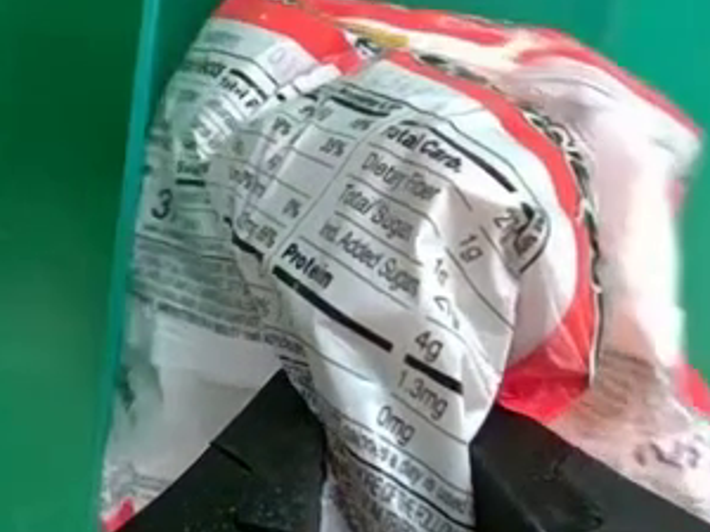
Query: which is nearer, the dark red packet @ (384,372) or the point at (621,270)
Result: Pretty sure it's the dark red packet @ (384,372).
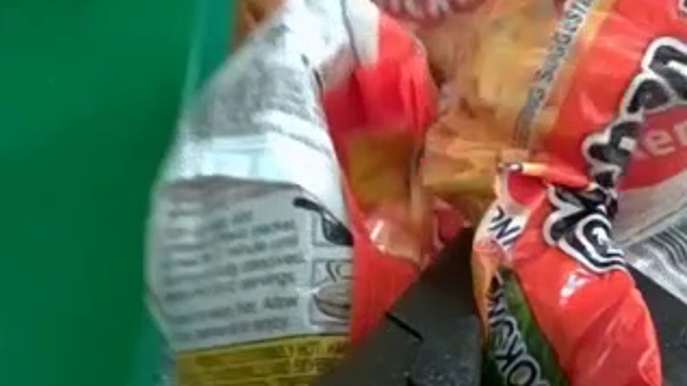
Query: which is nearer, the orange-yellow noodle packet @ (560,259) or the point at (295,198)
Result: Pretty sure it's the orange-yellow noodle packet @ (560,259).
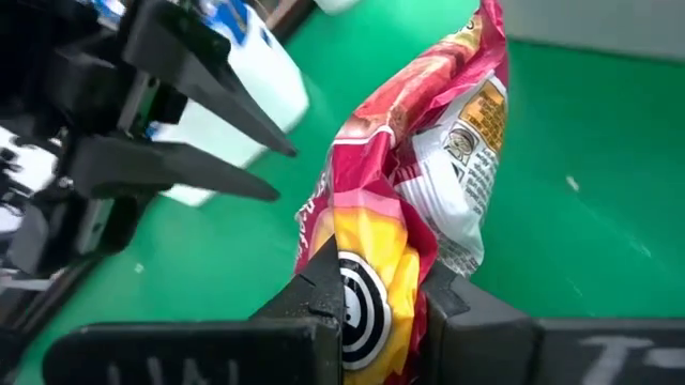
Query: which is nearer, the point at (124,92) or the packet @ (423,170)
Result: Pretty sure it's the packet @ (423,170).
